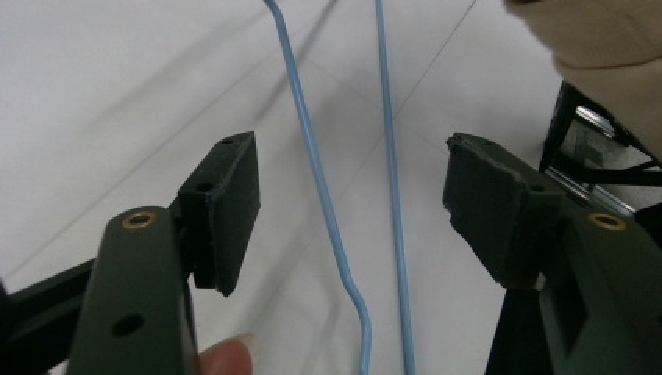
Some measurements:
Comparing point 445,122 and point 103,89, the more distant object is point 445,122.
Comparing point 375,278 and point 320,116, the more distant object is point 320,116.
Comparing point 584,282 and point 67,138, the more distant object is point 67,138.
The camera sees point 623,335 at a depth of two inches.
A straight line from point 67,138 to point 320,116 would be five inches long.
